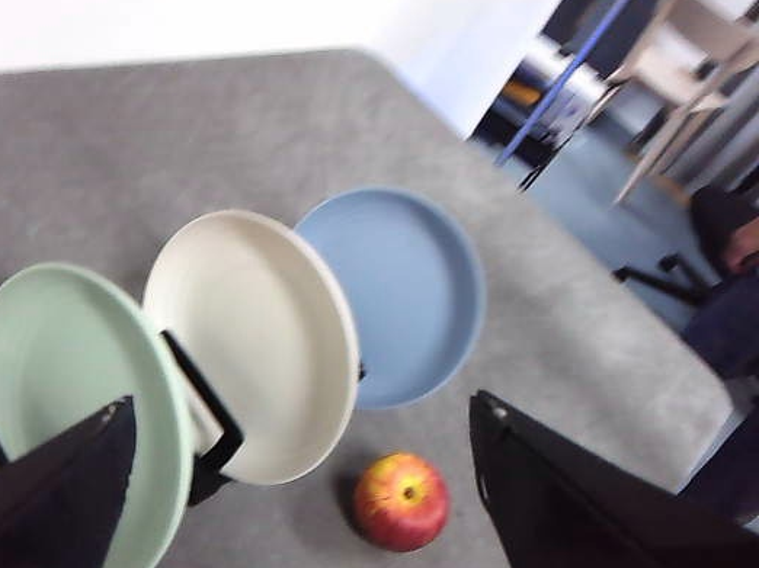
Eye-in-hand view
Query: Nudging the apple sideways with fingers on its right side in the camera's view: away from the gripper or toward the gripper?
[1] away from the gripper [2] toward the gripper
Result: 2
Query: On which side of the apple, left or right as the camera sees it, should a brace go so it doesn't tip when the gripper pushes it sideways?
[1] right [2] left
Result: 1
